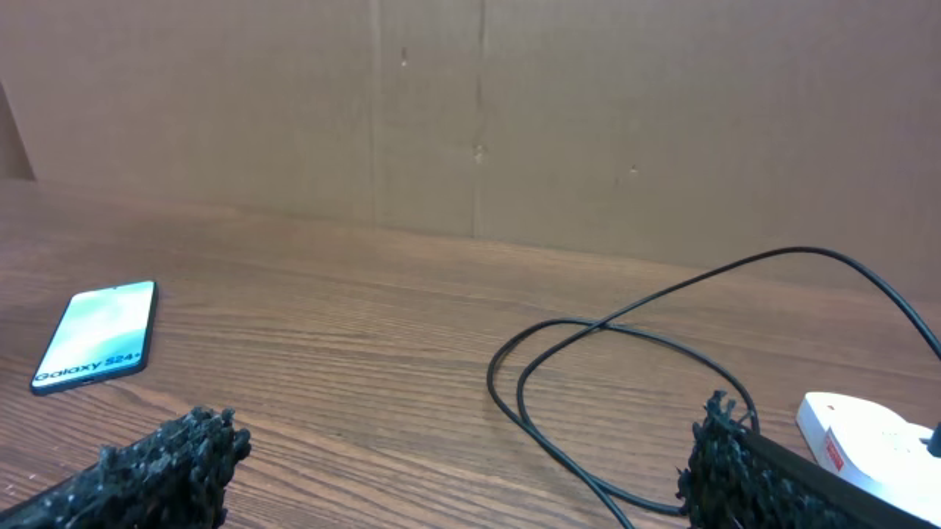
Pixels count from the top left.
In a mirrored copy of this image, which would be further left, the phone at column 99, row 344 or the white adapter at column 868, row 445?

The white adapter

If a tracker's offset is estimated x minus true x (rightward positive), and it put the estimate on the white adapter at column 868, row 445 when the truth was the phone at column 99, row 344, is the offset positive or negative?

Positive

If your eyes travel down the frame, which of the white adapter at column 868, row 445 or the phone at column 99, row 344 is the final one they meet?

The white adapter

